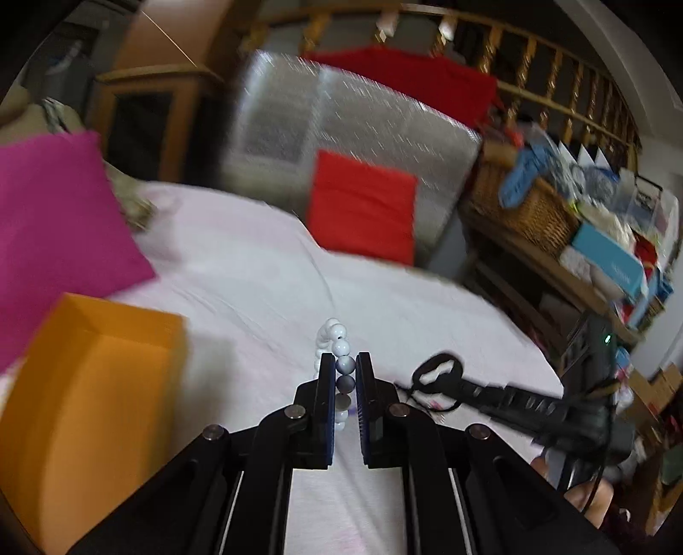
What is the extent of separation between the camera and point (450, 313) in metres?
0.60

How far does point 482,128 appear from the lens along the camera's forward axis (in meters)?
0.82

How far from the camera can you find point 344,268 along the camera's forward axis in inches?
23.65

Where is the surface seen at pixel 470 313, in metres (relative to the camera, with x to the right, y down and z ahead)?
(0.331, 0.050, 0.614)

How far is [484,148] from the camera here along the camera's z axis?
78.9 centimetres

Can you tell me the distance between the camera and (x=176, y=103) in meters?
0.49

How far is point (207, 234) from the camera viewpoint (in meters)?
0.48

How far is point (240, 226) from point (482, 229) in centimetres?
78.8

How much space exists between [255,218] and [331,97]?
0.57 m

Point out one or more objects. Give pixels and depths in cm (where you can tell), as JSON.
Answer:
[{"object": "black bracelet", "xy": [423, 369]}, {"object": "bed", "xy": [256, 273], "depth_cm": 47.9}, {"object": "white bead bracelet", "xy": [337, 342]}, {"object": "orange box", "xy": [98, 384]}]

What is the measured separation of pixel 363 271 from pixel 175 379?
47.7cm

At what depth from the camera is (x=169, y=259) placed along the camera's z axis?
0.43 metres

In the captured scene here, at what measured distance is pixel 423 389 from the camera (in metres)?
0.22

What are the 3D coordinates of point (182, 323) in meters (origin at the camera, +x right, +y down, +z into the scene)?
(-0.165, 0.031, 0.236)

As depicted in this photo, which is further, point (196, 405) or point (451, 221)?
point (451, 221)

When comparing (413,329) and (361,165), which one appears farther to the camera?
(361,165)

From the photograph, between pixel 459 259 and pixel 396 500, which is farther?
pixel 459 259

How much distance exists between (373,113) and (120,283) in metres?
0.91
